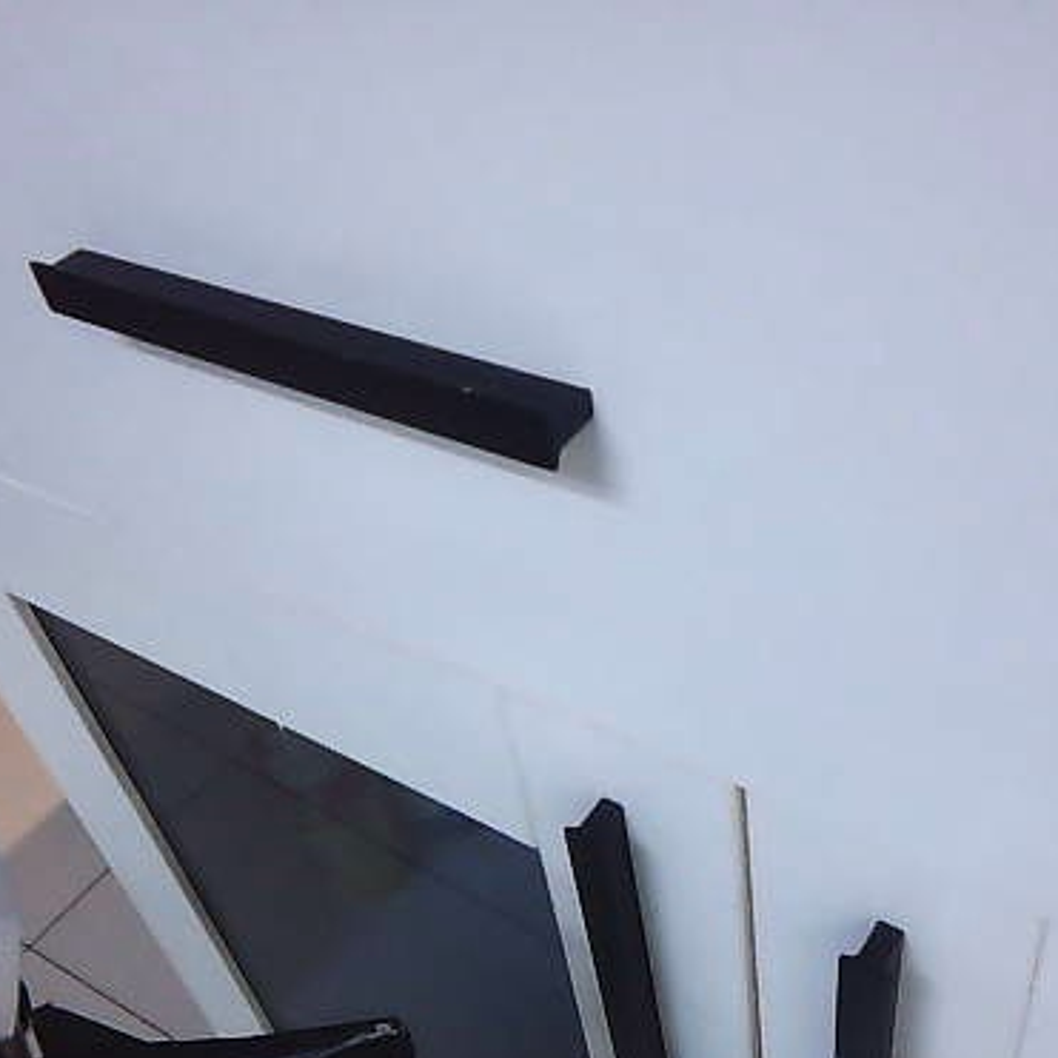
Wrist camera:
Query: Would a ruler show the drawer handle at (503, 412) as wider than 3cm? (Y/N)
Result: N
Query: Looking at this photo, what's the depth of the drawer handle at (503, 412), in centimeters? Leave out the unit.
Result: 23.8
